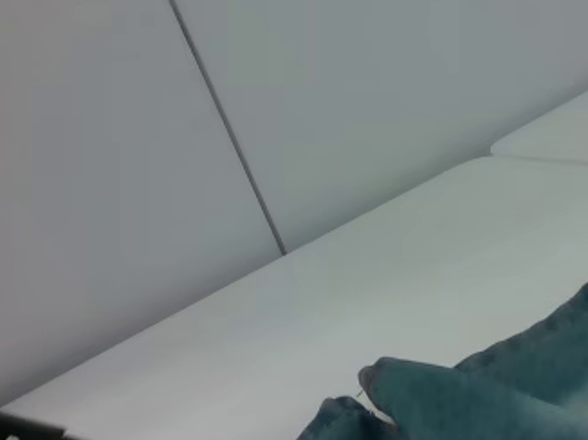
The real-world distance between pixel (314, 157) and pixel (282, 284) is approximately 0.129 m.
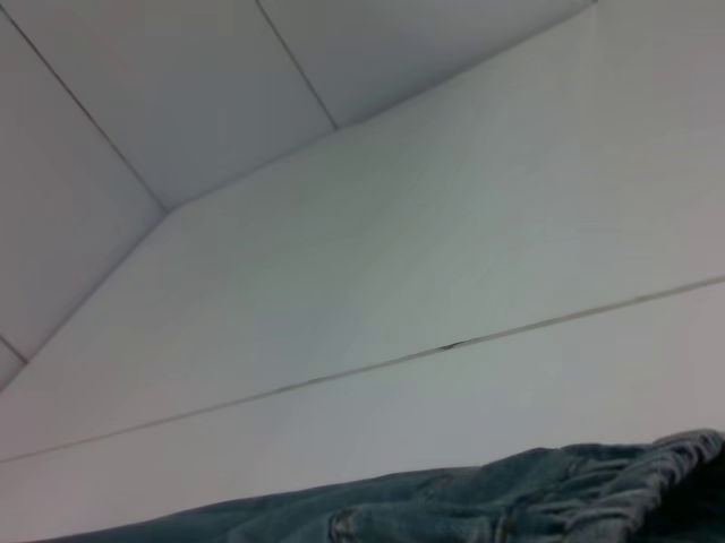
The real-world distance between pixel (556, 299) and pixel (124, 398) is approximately 0.444 m.
